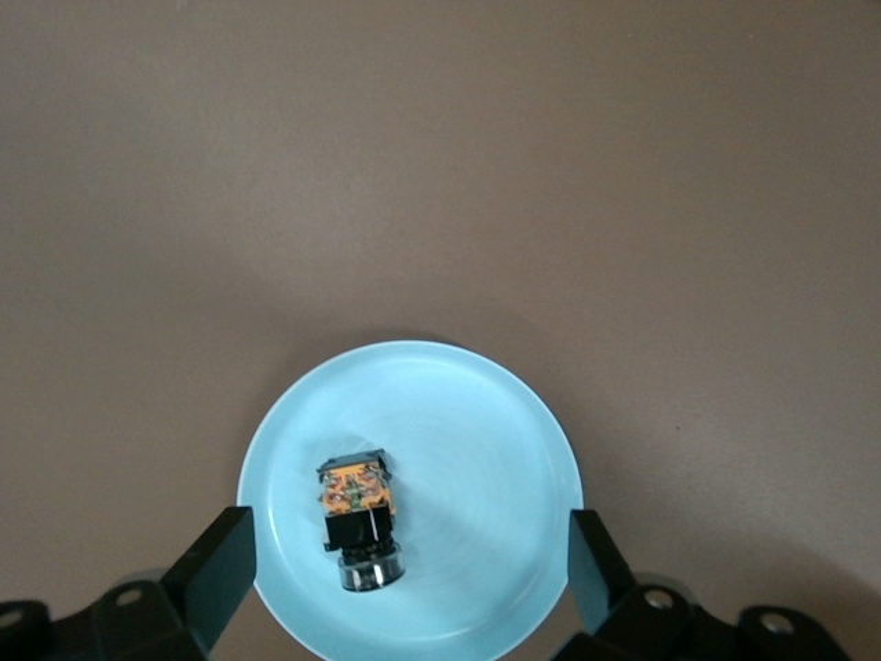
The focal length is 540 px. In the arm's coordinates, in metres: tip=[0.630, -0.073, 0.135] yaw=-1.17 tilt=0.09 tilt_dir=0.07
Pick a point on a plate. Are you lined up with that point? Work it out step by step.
Plate: pixel (483, 455)
Spot straight below the gripper: (420, 446)
Gap right in the image ~ 0.036 m
Gap up in the image ~ -0.005 m
Image right, in the arm's axes = (cos(yaw), sin(yaw)) = (cos(-1.17), sin(-1.17)) = (0.390, -0.921)
Image up, in the arm's axes = (-sin(yaw), cos(yaw)) = (0.921, 0.390)
Move = gap right * image right + gap up * image up = 0.036 * (0.390, -0.921) + (-0.005) * (0.921, 0.390) = (0.009, -0.035) m
Target = tip + move = (0.630, -0.073) + (0.009, -0.035) = (0.639, -0.108) m
Length of the move = sqrt(0.009**2 + (-0.035)**2) = 0.036 m
Lined up (within 0.02 m)? 0.036 >= 0.02, so no
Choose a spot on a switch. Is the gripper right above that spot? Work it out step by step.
Switch: pixel (358, 507)
Spot straight below the gripper: (420, 446)
Gap right in the image ~ -0.032 m
Gap up in the image ~ -0.026 m
Image right, in the arm's axes = (cos(yaw), sin(yaw)) = (cos(-1.17), sin(-1.17)) = (0.390, -0.921)
Image up, in the arm's axes = (-sin(yaw), cos(yaw)) = (0.921, 0.390)
Move = gap right * image right + gap up * image up = -0.032 * (0.390, -0.921) + (-0.026) * (0.921, 0.390) = (-0.036, 0.019) m
Target = tip + move = (0.630, -0.073) + (-0.036, 0.019) = (0.594, -0.054) m
Length of the move = sqrt((-0.036)**2 + 0.019**2) = 0.041 m
Lined up (within 0.02 m)? 0.041 >= 0.02, so no
